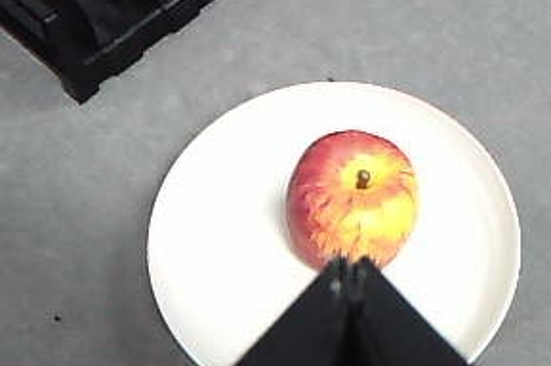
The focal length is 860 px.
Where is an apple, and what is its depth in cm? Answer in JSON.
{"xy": [349, 197], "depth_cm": 47.1}
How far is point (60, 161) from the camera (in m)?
0.528
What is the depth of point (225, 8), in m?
0.601
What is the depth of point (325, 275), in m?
0.122
